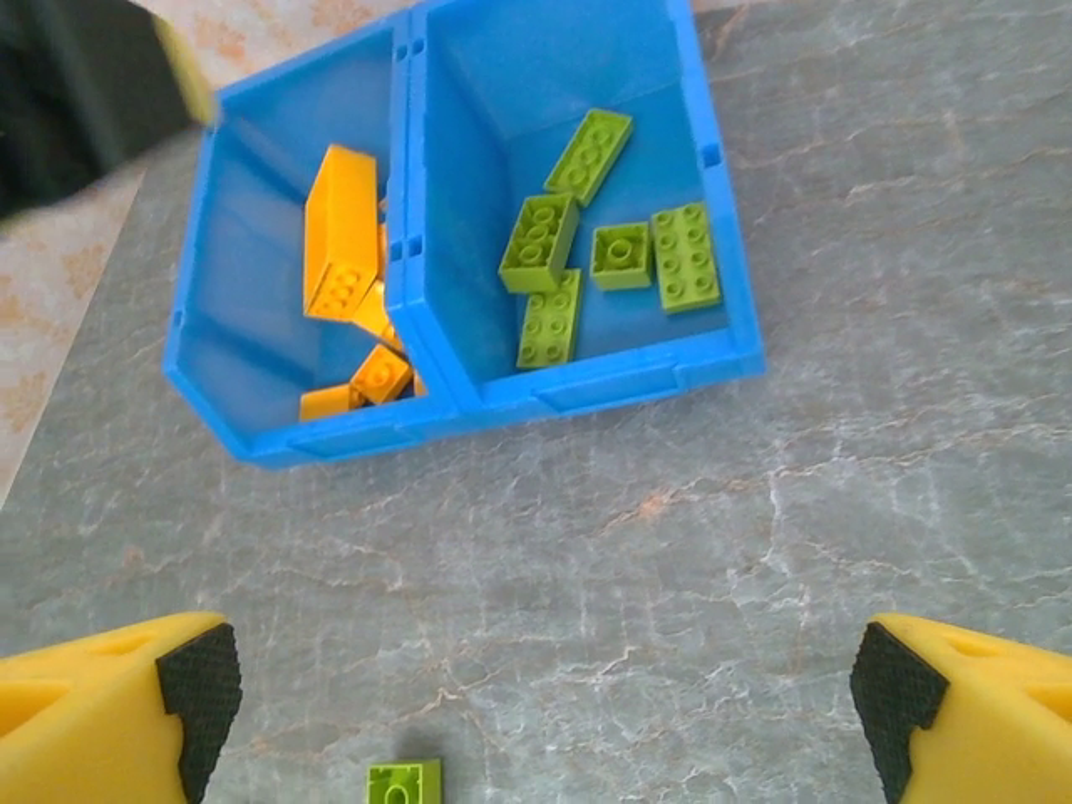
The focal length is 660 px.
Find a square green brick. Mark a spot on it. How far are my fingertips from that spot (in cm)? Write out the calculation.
Where the fingertips would meet: at (545, 642), depth ≈ 9.3 cm
Square green brick: at (620, 247), depth ≈ 38.2 cm
Ahead = object depth − fingertip depth = 38.2 − 9.3 = 28.9 cm
Right of the fingertips ≈ 4.5 cm
Down from the fingertips ≈ -12.2 cm
Straight-line distance = √(ahead² + right² + down²) = √(28.9² + 4.5² + (-12.2)²) = 31.7 cm
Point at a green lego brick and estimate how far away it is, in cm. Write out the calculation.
Position in the image: (597, 143)
Opposite edges: (568, 192), (615, 115)
Apparent span = √((615 − 568)² + (192 − 115)²) = 90 px
Physical span ≈ 6.1 cm
Depth = focal length × physical span / apparent span = 660 × 6.1 / 90 = 44.7 cm
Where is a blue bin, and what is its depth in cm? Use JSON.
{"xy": [466, 92], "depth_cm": 40.7}
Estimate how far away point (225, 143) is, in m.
0.42
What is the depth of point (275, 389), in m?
0.42
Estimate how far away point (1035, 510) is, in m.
0.28
